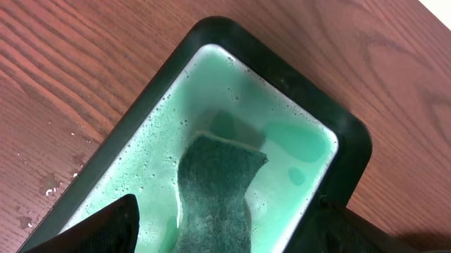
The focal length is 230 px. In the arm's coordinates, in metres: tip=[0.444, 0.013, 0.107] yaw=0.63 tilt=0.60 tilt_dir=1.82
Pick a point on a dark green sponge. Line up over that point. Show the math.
Dark green sponge: pixel (219, 176)
Where the gripper would land: (199, 181)
Error right in the picture ≈ 0.015 m
Error up in the picture ≈ 0.004 m
Picture right, in the arm's axes = (cos(yaw), sin(yaw)) = (cos(0.63), sin(0.63)) = (0.808, 0.589)
Picture up, in the arm's axes = (-sin(yaw), cos(yaw)) = (-0.589, 0.808)
Move = error right · picture right + error up · picture up = 0.015 · (0.808, 0.589) + 0.004 · (-0.589, 0.808) = (0.010, 0.012) m
Target = tip + move = (0.444, 0.013) + (0.010, 0.012) = (0.454, 0.025) m
Length of the move = √(0.010² + 0.012²) = 0.016 m
Lined up to begin with (within 0.02 m)? 0.016 < 0.02, so yes
